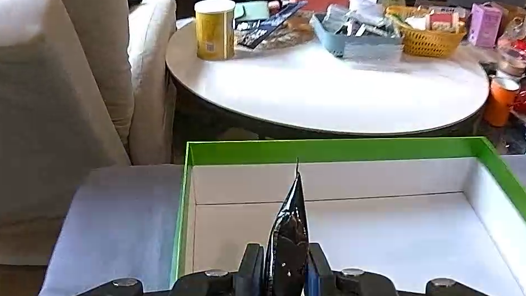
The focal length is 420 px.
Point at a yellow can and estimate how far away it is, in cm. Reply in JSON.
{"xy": [215, 29], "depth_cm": 83.1}
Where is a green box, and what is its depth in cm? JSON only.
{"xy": [334, 149], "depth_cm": 35.2}
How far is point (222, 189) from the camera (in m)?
0.353
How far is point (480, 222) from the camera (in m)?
0.369
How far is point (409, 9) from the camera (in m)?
1.025
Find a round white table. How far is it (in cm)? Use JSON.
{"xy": [334, 95], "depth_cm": 75.6}
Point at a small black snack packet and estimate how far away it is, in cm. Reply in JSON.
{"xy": [287, 258], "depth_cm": 12.3}
